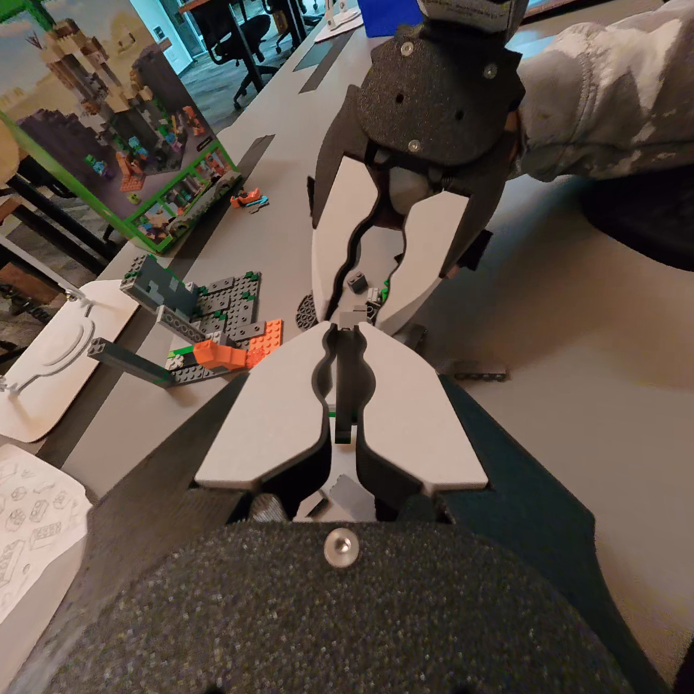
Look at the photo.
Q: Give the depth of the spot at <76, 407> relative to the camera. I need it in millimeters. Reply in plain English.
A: It's roughly 316 millimetres from the lens.
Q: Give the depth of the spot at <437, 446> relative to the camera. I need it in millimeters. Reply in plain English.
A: It's roughly 71 millimetres from the lens.
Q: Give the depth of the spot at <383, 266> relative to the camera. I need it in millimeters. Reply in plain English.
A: It's roughly 287 millimetres from the lens.
